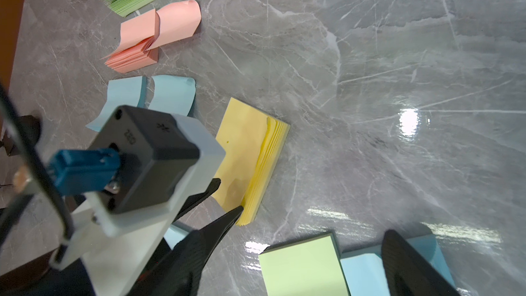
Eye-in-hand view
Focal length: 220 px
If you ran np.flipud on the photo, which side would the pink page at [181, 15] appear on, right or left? Left
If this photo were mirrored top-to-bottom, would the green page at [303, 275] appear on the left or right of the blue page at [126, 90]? Right
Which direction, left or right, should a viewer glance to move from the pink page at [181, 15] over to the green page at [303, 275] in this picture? Right
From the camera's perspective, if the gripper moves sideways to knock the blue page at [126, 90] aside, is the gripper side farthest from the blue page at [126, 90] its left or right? Right
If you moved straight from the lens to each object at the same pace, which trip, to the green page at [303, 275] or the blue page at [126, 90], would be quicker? The green page
